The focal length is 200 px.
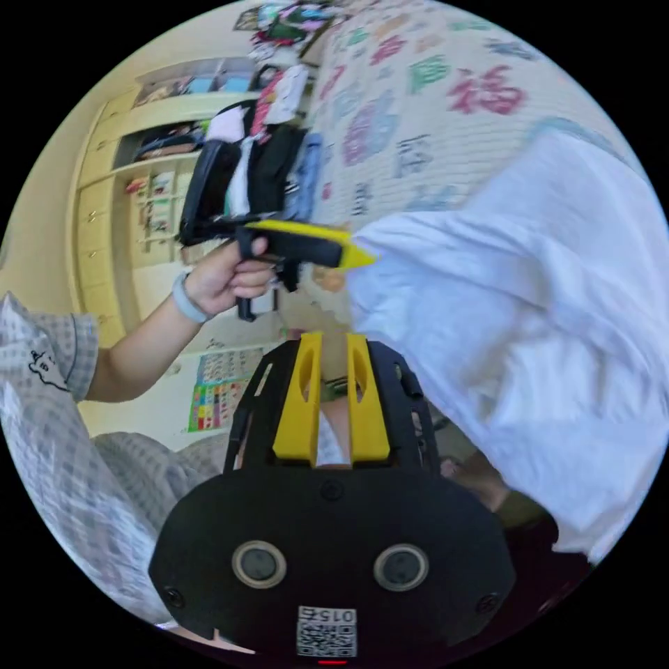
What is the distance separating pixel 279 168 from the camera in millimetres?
391
